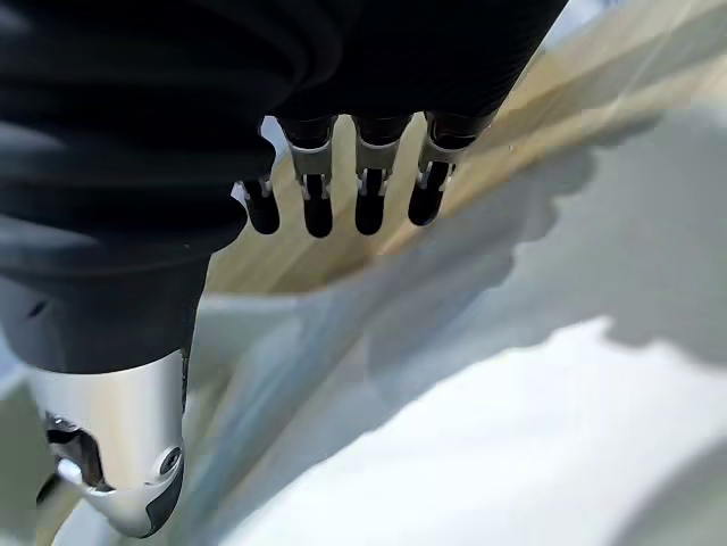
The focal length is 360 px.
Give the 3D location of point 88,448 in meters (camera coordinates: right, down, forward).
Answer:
(-0.052, 0.032, 0.073)

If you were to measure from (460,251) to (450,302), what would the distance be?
25 millimetres

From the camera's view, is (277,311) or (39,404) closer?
(39,404)

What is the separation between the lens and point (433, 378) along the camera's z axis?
0.130 meters

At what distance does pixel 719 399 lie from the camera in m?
0.101

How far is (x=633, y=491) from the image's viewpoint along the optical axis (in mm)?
94

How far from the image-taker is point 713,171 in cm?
13.7

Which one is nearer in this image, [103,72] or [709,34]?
[103,72]

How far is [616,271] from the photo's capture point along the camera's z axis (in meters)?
0.131

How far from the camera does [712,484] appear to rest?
90mm

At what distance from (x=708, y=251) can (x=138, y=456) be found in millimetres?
183

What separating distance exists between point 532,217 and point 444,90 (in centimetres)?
10.1

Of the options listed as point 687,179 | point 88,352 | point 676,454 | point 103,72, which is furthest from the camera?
point 687,179

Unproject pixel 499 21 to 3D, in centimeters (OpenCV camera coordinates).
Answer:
(2.6, -4.6, 6.1)

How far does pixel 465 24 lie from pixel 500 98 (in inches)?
0.94

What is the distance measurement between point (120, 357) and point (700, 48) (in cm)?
26.7

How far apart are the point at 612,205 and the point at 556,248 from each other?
2.9cm

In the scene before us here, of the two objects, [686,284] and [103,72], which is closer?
[103,72]

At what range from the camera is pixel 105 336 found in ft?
0.206

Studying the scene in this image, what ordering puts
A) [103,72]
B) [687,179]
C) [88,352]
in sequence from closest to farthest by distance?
[103,72], [88,352], [687,179]

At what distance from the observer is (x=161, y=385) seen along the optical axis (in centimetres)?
7.6

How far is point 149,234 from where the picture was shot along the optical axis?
0.054 meters

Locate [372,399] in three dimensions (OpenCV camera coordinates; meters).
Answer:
(0.009, 0.040, 0.131)
